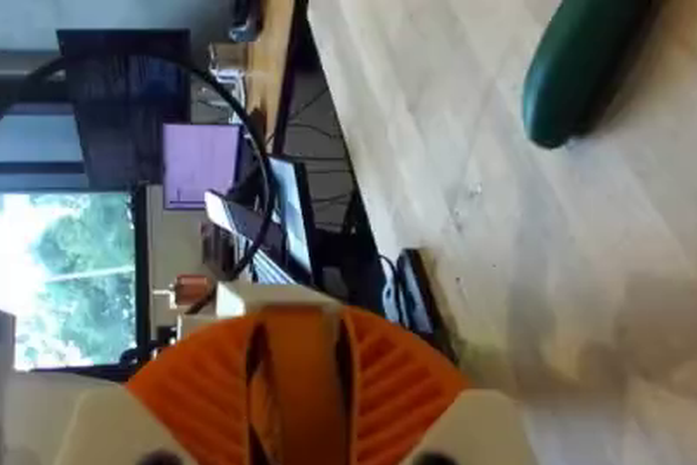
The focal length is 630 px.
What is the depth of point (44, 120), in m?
3.406
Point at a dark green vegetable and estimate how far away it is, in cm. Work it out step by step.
Position in the image: (586, 70)
Edges: (539, 45), (619, 83)
Size in pixels = sqrt((619 - 539)^2 + (83 - 45)^2) = 89 px
Real size ≈ 3.9 cm
Distance = focal length * real size / size in pixels = 630 * 3.9 / 89 = 27.6 cm
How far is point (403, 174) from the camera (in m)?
0.520
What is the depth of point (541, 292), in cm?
33.6
